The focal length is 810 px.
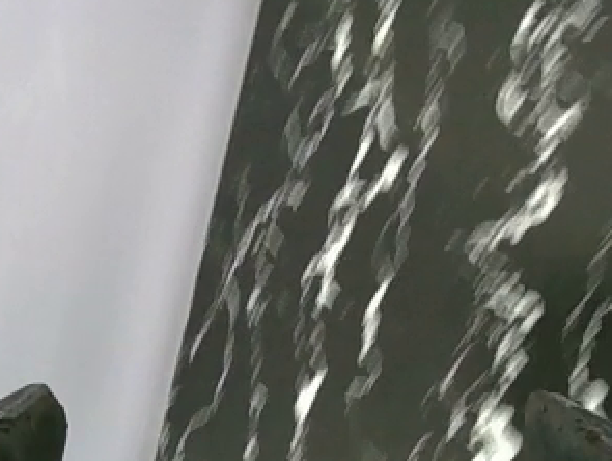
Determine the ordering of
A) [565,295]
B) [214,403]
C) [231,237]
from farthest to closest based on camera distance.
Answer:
[231,237] > [214,403] > [565,295]

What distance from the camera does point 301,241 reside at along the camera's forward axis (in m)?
0.570

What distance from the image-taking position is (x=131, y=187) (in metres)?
0.578

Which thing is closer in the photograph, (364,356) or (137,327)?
(364,356)

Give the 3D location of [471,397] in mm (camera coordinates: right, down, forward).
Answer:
(99, 100, 475)

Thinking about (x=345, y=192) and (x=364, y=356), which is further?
(x=345, y=192)

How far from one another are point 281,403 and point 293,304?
0.069 m

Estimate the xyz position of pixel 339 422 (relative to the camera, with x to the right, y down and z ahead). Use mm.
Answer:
(21, 123, 509)

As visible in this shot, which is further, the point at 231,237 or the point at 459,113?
the point at 231,237

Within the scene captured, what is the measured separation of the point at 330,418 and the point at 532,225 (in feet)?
0.572

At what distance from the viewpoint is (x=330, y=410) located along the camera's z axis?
515 millimetres

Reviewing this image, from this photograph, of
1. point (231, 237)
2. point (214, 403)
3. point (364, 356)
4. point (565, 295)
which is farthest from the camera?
point (231, 237)

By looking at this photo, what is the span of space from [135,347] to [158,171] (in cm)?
13.0

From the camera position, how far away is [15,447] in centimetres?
12.3

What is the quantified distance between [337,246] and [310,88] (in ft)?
0.432

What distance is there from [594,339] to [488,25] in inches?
9.02

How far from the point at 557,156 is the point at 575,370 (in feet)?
0.441

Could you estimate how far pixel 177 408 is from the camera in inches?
22.49

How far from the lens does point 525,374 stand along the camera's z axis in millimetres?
465

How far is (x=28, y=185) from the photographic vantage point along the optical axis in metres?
0.501

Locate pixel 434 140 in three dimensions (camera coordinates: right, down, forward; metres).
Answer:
(0.086, -0.059, 0.549)

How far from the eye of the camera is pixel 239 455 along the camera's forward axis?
53.4 centimetres

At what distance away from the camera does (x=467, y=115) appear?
54.3cm
